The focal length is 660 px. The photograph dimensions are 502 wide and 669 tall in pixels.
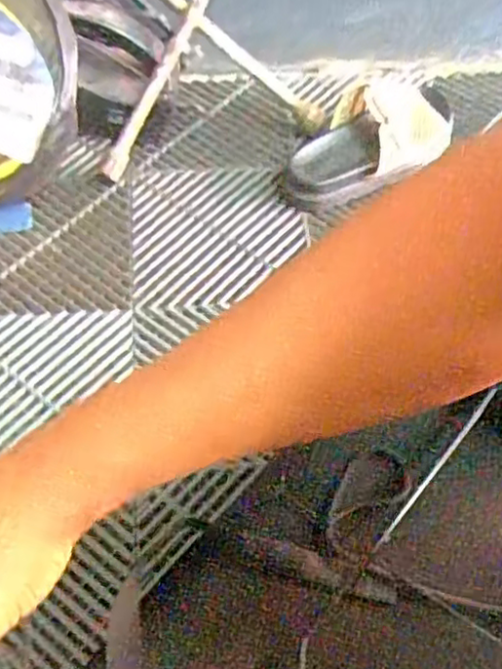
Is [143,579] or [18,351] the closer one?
[143,579]

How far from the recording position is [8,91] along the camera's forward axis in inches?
30.65

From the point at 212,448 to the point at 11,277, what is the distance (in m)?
0.535

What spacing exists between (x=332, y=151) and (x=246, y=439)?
1.964 feet

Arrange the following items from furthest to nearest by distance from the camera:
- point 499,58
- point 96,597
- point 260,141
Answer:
1. point 499,58
2. point 260,141
3. point 96,597

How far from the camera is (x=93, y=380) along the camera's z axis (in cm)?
68.9

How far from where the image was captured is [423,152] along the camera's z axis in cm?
84.9

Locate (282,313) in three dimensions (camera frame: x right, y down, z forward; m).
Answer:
(0.013, -0.006, 0.273)

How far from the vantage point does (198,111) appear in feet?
2.965

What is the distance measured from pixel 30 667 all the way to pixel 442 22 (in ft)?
3.160

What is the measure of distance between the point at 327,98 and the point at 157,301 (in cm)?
36.4

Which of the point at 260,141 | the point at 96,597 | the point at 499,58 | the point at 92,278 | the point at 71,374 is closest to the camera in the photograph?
the point at 96,597

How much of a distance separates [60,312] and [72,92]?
22.0cm

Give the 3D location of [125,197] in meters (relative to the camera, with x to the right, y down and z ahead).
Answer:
(-0.146, -0.147, 0.834)

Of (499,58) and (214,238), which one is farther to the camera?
(499,58)

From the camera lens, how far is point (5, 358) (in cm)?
70.0

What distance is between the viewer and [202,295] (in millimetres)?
758

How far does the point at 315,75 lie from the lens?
3.119 ft

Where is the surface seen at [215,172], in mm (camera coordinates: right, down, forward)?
(-41, -179, 857)

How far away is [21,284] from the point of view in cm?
75.0

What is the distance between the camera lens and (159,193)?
84.3 cm

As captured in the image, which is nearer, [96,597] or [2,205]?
[96,597]

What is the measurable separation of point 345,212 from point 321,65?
25.1 cm
